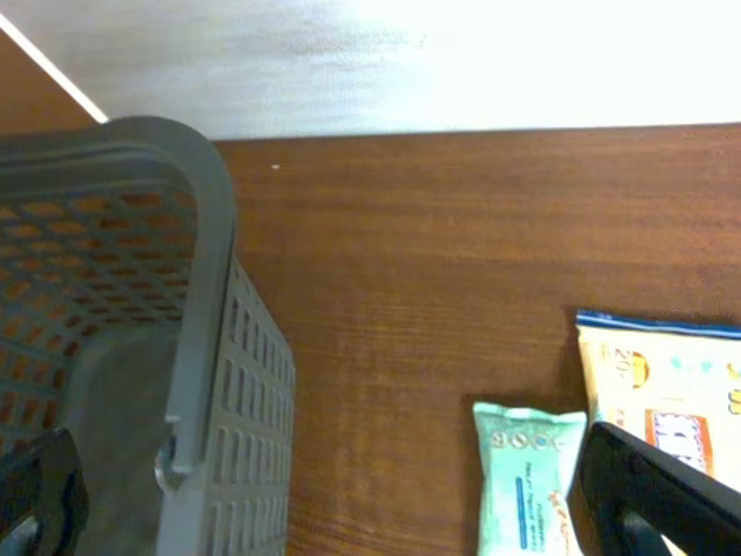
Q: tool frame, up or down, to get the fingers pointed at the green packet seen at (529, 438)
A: down
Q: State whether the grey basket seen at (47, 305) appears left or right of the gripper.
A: left
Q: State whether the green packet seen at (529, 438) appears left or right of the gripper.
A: right
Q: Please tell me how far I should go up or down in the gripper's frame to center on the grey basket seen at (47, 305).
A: 15.3 cm down
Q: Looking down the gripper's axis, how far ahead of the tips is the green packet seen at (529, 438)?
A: roughly 23.0 cm
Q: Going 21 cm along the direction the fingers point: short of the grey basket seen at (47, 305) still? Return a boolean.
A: true
